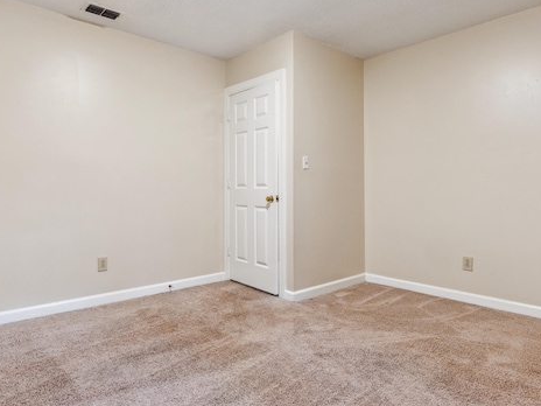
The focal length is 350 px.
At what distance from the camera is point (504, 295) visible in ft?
10.0

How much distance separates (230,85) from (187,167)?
1.02 metres

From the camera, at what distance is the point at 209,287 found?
3.55 meters

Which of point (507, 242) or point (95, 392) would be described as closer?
point (95, 392)

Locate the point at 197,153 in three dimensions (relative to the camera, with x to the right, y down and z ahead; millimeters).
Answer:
(-763, -519, 3603)

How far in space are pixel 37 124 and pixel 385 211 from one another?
10.9 feet

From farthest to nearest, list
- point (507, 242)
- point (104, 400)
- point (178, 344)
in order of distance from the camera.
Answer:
point (507, 242) → point (178, 344) → point (104, 400)

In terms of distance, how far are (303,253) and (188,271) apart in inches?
46.7

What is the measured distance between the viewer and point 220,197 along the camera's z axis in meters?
3.81

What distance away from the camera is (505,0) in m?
2.67

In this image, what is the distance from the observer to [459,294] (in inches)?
129

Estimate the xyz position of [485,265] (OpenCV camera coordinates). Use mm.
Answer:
(1810, 521, 3147)

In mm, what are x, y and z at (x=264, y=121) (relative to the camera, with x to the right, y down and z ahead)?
(-69, -786, 3376)

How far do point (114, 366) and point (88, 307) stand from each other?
1.15 meters

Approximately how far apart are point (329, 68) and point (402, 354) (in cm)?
257

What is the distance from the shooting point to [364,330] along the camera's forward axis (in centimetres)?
253

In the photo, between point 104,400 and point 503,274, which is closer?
point 104,400

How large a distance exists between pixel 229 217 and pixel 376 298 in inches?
64.9

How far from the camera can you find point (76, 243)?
2828 millimetres

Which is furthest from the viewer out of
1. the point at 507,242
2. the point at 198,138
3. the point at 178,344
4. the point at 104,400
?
the point at 198,138

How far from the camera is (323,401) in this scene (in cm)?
168

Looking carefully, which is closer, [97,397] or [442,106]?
[97,397]

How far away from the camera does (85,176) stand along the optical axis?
2.86m
